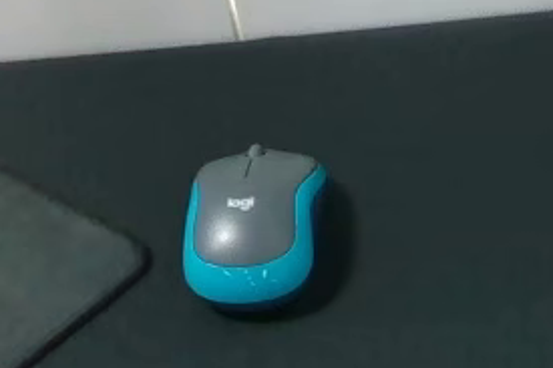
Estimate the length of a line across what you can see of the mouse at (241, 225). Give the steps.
Physical size ≈ 5.4 cm
Edge pixels: (188, 217), (313, 237)
Size in the image = √((313 - 188)² + (237 - 217)²) = 127 px
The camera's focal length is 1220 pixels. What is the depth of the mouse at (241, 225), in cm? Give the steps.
Depth = focal length × physical size / size in the image = 1220 × 5.4 / 127 = 51.9 cm
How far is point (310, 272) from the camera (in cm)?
50.5
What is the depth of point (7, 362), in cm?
49.8
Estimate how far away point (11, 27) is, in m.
0.641
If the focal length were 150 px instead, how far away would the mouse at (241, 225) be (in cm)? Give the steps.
Depth = focal length × physical size / size in the image = 150 × 5.4 / 127 = 6.4 cm
